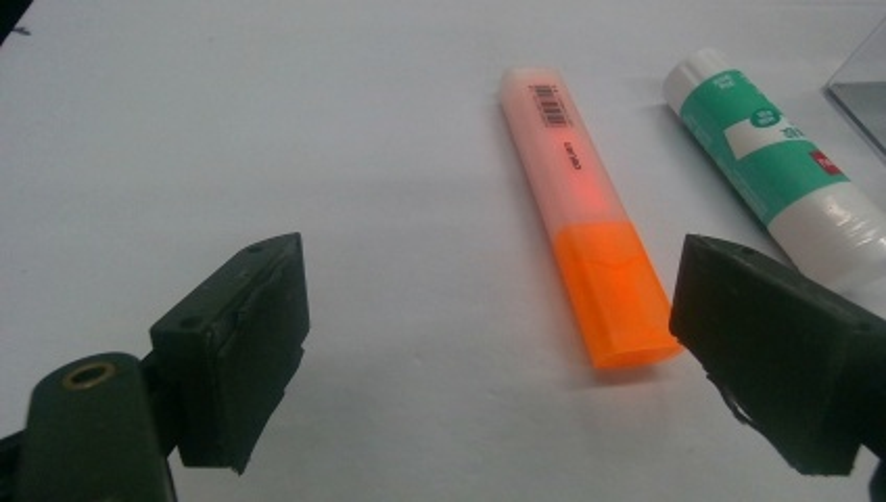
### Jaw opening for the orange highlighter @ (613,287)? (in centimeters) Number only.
2.4

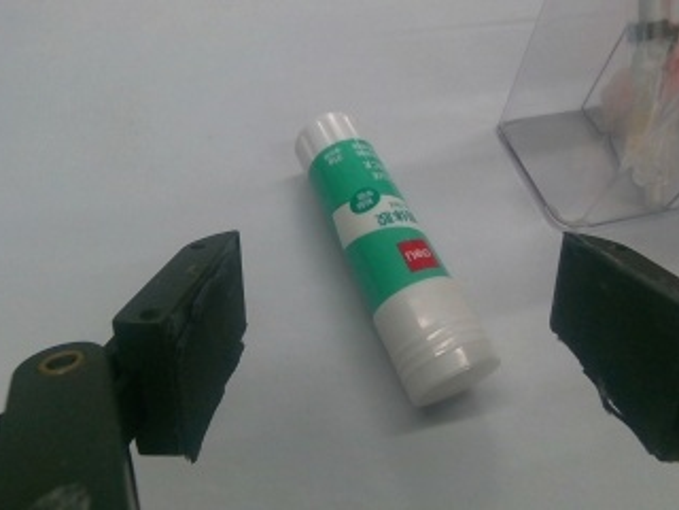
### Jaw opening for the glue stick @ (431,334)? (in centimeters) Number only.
2.3

